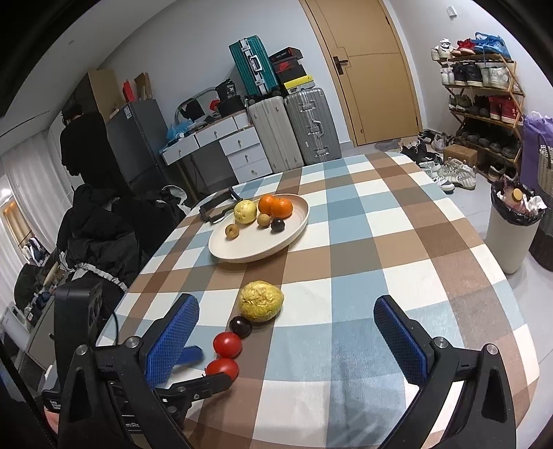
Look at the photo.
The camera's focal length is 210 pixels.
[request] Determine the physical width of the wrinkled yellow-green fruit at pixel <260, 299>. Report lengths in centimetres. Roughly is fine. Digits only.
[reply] 5
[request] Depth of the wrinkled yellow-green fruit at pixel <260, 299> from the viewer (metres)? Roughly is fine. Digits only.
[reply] 0.23
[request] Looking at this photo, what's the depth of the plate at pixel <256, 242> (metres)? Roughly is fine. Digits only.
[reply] 0.41
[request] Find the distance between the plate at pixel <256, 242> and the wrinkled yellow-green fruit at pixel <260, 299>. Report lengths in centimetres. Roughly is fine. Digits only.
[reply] 19
